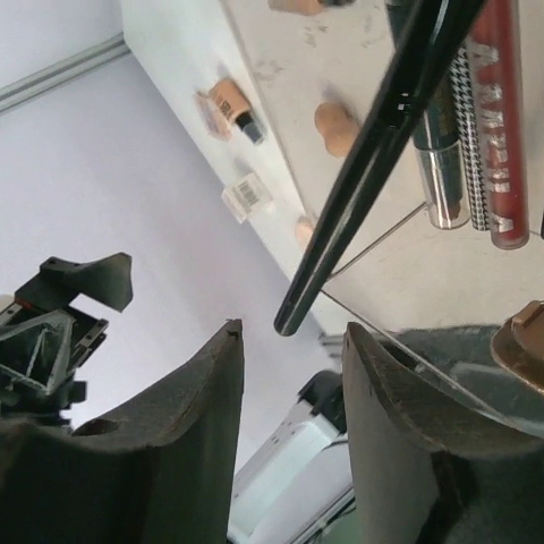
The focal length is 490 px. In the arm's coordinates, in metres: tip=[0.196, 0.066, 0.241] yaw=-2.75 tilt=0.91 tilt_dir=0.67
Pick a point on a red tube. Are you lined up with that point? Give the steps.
Red tube: pixel (493, 39)
Where the gripper would land if it went straight down: (469, 194)
Gap right in the image ≈ -0.015 m (measured in the arm's xy plane; from this camera angle, the point appears right of the landing spot)
Gap up in the image ≈ 0.054 m
Image right, in the arm's axes = (cos(yaw), sin(yaw)) = (cos(-2.75), sin(-2.75)) = (-0.924, -0.382)
Image up, in the arm's axes = (-sin(yaw), cos(yaw)) = (0.382, -0.924)
Move = gap right × image right + gap up × image up = -0.015 × (-0.924, -0.382) + 0.054 × (0.382, -0.924) = (0.034, -0.044) m
New position = tip + move = (0.196, 0.066) + (0.034, -0.044) = (0.230, 0.022) m
Length of the move = √(0.034² + (-0.044)²) = 0.056 m
Lined up (within 0.02 m)? 0.056 ≥ 0.02, so no
